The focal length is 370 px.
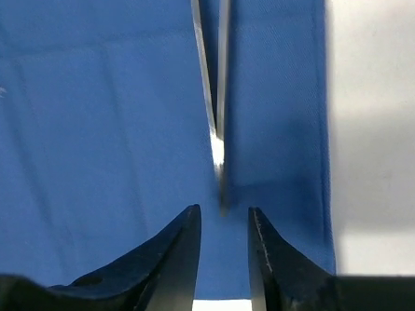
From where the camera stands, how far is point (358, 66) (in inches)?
5.49

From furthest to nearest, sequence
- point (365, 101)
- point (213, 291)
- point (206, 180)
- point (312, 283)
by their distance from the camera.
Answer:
point (213, 291) > point (206, 180) > point (365, 101) > point (312, 283)

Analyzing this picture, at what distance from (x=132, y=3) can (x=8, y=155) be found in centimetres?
9.7

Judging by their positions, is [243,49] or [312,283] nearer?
[312,283]

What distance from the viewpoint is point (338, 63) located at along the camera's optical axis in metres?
0.141

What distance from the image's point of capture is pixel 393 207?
154 millimetres

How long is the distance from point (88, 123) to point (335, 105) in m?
0.109

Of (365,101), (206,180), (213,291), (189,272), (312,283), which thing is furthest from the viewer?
(213,291)

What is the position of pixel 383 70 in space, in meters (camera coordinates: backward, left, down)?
(-0.138, -0.068, -0.033)

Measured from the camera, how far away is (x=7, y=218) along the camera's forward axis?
0.651ft

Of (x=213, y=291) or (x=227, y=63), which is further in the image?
(x=213, y=291)

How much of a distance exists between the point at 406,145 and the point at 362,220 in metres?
0.038

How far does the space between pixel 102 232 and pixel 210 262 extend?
57 mm

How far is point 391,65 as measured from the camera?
0.449 feet

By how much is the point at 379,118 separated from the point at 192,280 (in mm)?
97

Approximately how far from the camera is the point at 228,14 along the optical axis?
0.465 feet

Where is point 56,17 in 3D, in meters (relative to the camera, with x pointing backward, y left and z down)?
(-0.157, 0.062, -0.057)

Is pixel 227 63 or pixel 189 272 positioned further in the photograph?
pixel 227 63

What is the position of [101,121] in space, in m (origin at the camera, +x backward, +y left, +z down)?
(-0.168, 0.047, -0.015)

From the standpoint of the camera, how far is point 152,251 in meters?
0.096

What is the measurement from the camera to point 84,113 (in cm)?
16.9

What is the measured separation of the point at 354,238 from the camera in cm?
16.3

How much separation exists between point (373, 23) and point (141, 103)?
9.8 cm
